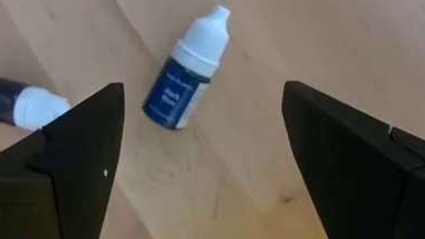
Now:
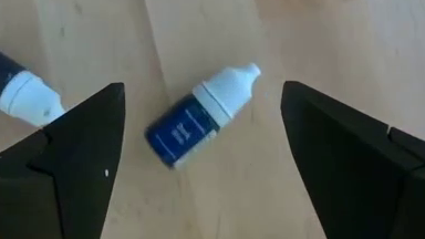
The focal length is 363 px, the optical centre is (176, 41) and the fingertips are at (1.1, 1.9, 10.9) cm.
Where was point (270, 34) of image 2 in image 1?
out of view
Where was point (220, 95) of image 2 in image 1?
[198, 50]
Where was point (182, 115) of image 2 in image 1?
[165, 81]
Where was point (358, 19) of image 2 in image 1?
out of view
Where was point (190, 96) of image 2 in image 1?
[170, 60]
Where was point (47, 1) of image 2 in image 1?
[25, 21]
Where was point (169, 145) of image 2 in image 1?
[164, 110]
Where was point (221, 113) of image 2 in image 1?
[203, 65]
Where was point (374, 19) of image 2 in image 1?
out of view
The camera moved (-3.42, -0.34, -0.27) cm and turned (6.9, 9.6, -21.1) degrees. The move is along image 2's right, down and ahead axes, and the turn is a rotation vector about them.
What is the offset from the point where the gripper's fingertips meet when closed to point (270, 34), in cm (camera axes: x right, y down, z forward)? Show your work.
Same point in image 1: out of view, so can't triangulate
Depth: about 14.6 cm
Right of the camera = (x - centre x) * depth / focal length = (270 - 176) * 14.6 / 363 = 3.8 cm
Down from the camera = (y - centre y) * depth / focal length = (34 - 41) * 14.6 / 363 = -0.3 cm
Offset = (right, down, depth) - fingertips = (3.8, -0.3, 14.6) - (1.1, 1.9, 10.9) = (2.7, -2.2, 3.7) cm
Between the fingers? no
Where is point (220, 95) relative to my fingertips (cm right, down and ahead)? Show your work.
Same point in image 1: (198, 50)
Lens distortion: small
Corrected for the turn = (198, 50) rotated by (-6.9, -9.6, 21.1) degrees = (125, 90)
Disparity in x = 125 - 220 = -95 px
Pixels from centre = 125 - 176 = -51 px
Depth = (focal length * move right - pixels from centre * move ahead) / disparity = (363 * (-3.42) - (-51) * (-0.27)) / (-95) = (-1241.46 - 13.77) / (-95) = -1255.23 / (-95) = 13.2 cm
Right of the camera = (x - centre x) * depth / focal length = (220 - 176) * 13.2 / 363 = 1.6 cm
Down from the camera = (y - centre y) * depth / focal length = (95 - 41) * 13.2 / 363 = 2.0 cm
Offset = (right, down, depth) - fingertips = (1.6, 2.0, 13.2) - (1.1, 1.9, 10.9) = (0.5, 0.1, 2.3) cm
Between the fingers? no
